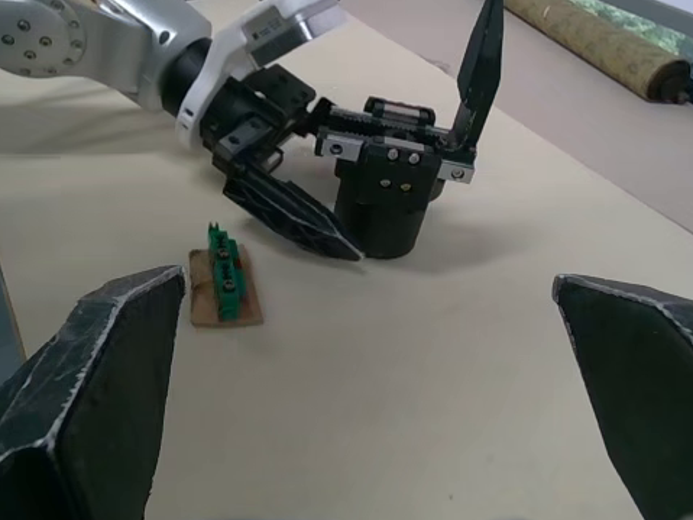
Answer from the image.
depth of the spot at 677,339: 73 mm
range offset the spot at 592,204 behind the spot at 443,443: 155 mm
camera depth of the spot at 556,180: 382 mm
